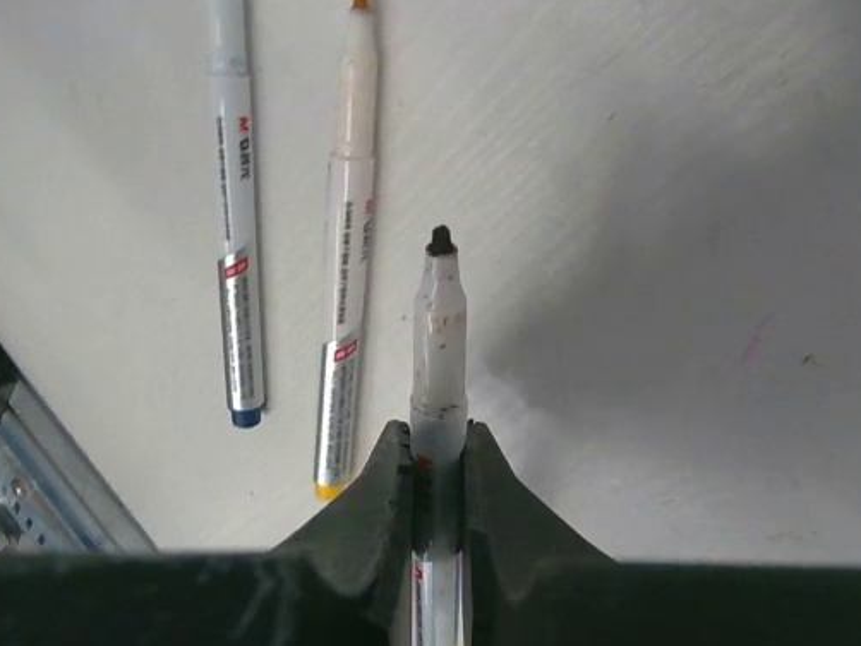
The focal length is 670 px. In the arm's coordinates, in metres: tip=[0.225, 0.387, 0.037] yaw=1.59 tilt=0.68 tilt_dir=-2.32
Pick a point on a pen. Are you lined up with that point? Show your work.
Pen: at (352, 148)
Spot straight below the gripper: (477, 405)
Gap right in the image ~ -0.030 m
Gap up in the image ~ 0.059 m
Image right, in the arm's axes = (cos(yaw), sin(yaw)) = (cos(1.59), sin(1.59)) = (-0.019, 1.000)
Image up, in the arm's axes = (-sin(yaw), cos(yaw)) = (-1.000, -0.019)
Move = gap right * image right + gap up * image up = -0.030 * (-0.019, 1.000) + 0.059 * (-1.000, -0.019) = (-0.058, -0.031) m
Target = tip + move = (0.225, 0.387) + (-0.058, -0.031) = (0.167, 0.356) m
Distance to move = sqrt((-0.058)**2 + (-0.031)**2) = 0.066 m
Lined up (within 0.02 m)? 0.066 >= 0.02, so no
